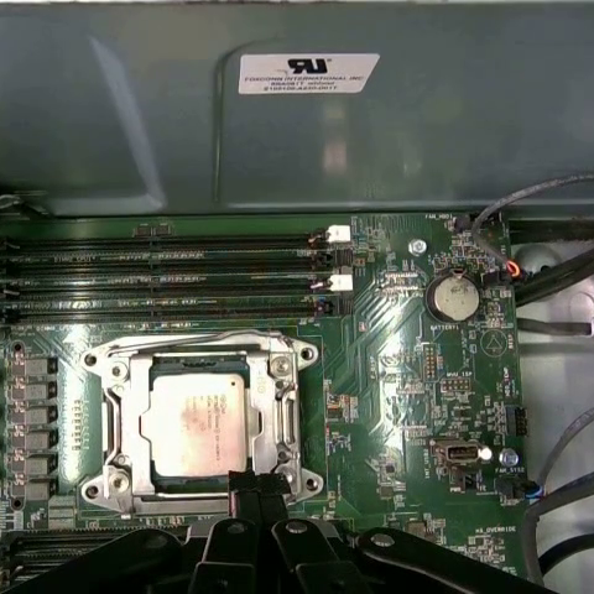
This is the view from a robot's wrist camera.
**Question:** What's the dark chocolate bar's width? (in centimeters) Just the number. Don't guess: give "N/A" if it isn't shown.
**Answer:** N/A

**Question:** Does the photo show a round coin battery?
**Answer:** Yes.

